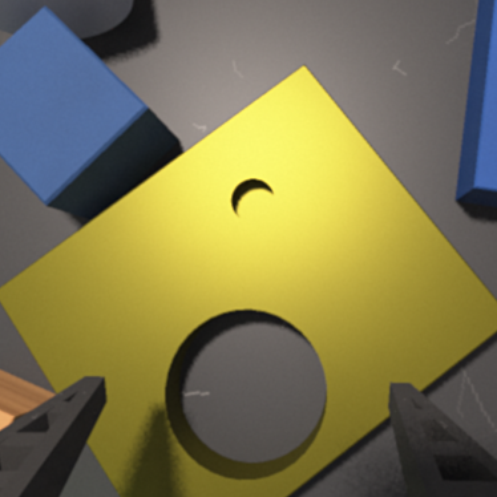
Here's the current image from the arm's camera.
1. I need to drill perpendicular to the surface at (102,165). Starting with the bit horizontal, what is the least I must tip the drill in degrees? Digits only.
0
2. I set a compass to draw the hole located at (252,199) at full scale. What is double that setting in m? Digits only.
0.013
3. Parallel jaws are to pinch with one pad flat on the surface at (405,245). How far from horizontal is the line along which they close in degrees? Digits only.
90
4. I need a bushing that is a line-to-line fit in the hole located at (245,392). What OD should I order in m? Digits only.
0.046
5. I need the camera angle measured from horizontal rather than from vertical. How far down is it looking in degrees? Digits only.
80
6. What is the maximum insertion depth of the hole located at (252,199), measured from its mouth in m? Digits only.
0.007
